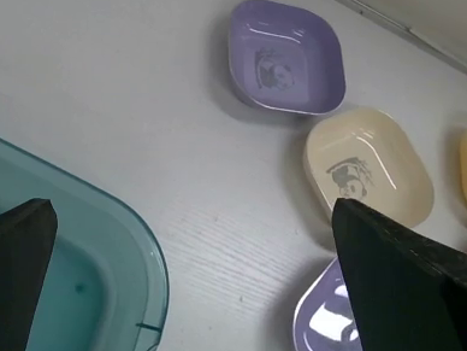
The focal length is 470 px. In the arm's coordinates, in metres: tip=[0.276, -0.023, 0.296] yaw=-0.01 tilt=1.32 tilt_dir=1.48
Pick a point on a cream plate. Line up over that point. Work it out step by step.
Cream plate: pixel (360, 157)
Spot straight below the gripper: (98, 307)
Offset right in the image ~ 0.284 m
Offset up in the image ~ 0.177 m
Image right, in the arm's axes = (cos(yaw), sin(yaw)) = (cos(-0.01), sin(-0.01)) = (1.000, -0.010)
Image up, in the arm's axes = (-sin(yaw), cos(yaw)) = (0.010, 1.000)
Move = offset right * image right + offset up * image up = 0.284 * (1.000, -0.010) + 0.177 * (0.010, 1.000) = (0.286, 0.174) m
Target = tip + move = (0.276, -0.023) + (0.286, 0.174) = (0.562, 0.151) m
Distance to move = sqrt(0.286**2 + 0.174**2) = 0.335 m
Lined up before the move (within 0.02 m)? 0.335 >= 0.02, so no
